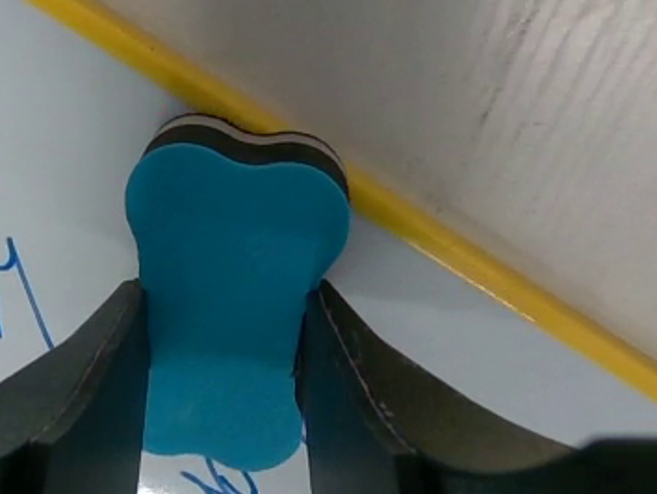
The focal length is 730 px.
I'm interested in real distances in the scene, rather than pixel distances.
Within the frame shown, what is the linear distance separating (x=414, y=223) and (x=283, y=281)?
0.113 feet

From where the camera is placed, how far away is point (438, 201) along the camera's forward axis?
0.155 m

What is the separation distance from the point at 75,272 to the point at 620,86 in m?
0.123

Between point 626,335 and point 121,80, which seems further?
point 626,335

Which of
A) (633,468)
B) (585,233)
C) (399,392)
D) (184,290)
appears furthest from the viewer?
(585,233)

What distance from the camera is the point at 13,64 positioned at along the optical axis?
14.4cm

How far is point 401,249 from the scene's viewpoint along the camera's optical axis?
6.30 inches

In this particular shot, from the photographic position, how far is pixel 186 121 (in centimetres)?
13.7

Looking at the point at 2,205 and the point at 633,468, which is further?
the point at 2,205

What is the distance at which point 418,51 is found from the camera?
0.140 meters

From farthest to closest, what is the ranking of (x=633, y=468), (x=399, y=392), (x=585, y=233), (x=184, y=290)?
(x=585, y=233), (x=184, y=290), (x=399, y=392), (x=633, y=468)

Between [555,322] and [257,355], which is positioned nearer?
[257,355]

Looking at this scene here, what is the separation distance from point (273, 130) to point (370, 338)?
54 mm

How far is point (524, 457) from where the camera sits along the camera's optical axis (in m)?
0.069

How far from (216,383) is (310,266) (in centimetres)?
3.3

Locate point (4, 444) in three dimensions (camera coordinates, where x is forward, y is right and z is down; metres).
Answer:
(0.066, -0.031, 0.019)

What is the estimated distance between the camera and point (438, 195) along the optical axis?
154mm

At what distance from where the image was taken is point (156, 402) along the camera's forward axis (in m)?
0.147

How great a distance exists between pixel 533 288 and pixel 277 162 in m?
0.067

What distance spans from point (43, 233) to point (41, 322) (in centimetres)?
2.6

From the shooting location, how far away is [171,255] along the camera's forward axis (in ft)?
0.435

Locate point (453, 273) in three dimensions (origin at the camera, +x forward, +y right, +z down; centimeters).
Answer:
(16.2, 2.6, 0.6)

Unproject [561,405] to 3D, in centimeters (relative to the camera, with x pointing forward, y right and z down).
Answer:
(17.8, 5.3, 3.7)
